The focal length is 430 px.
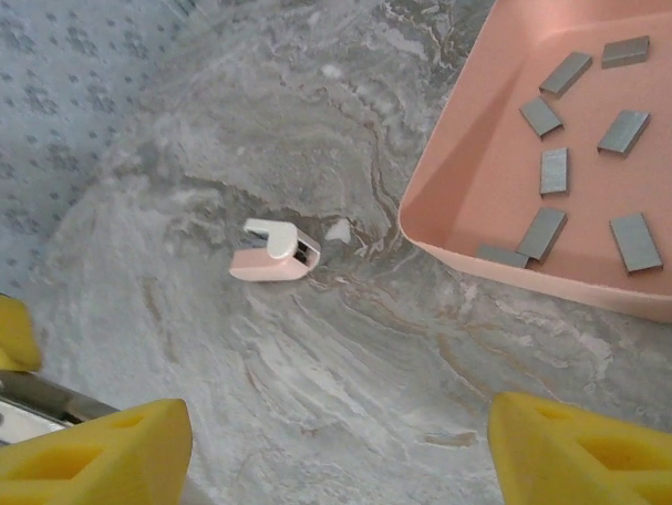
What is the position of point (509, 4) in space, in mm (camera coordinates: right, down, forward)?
(99, -141, 244)

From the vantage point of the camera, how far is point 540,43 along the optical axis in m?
0.26

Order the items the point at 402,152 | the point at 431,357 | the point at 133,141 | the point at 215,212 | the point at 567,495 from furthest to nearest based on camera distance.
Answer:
the point at 133,141 → the point at 215,212 → the point at 402,152 → the point at 431,357 → the point at 567,495

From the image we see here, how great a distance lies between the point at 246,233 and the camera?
1.056 ft

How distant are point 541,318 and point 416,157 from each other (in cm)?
13.4

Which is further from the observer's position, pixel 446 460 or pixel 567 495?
pixel 446 460

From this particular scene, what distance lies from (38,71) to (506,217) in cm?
71.7

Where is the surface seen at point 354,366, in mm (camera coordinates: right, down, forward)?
(10, 63, 240)

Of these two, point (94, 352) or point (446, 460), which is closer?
point (446, 460)

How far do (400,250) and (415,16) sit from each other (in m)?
0.22

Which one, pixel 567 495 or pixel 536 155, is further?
pixel 536 155

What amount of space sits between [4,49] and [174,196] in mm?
400

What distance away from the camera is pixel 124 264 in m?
0.45

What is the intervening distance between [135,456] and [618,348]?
180 mm

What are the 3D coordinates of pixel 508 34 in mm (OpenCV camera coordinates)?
(100, -126, 249)

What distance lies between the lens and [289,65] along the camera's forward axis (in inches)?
17.42

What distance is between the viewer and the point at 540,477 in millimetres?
72

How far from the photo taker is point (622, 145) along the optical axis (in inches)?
7.97

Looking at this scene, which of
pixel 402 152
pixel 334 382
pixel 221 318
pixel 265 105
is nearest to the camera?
pixel 334 382

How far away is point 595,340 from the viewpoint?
0.590 ft

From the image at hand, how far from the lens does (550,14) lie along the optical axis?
0.25 meters

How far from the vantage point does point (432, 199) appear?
22.7 cm

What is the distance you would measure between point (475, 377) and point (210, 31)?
629 millimetres
